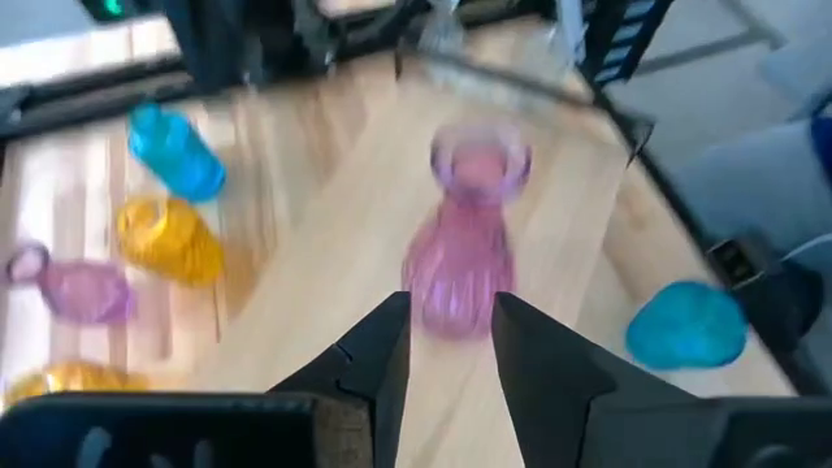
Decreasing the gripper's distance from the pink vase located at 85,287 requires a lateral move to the left.
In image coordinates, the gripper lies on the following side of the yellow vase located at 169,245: right.
